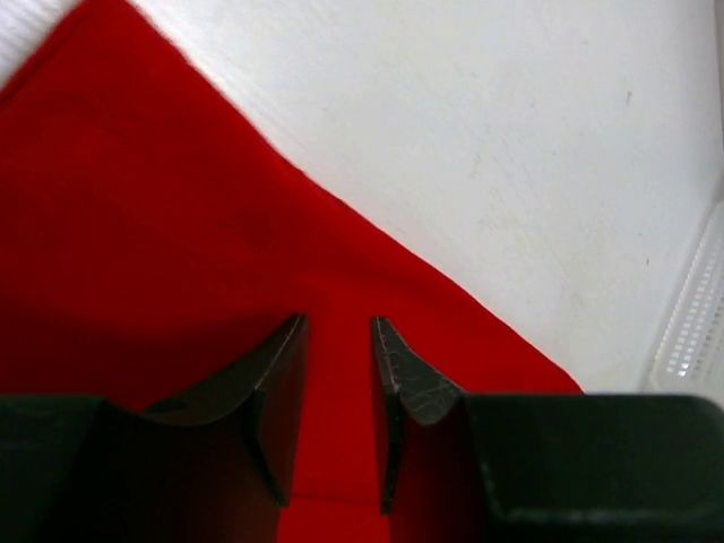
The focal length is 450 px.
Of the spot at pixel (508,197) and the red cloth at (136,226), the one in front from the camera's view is the red cloth at (136,226).
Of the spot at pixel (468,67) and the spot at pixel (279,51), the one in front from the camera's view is the spot at pixel (279,51).
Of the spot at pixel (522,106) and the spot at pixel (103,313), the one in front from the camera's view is the spot at pixel (103,313).
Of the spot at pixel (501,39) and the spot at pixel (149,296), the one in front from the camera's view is the spot at pixel (149,296).
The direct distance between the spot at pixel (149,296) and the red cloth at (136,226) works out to 20 millimeters.
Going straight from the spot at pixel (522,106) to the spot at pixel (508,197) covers 48 millimeters.
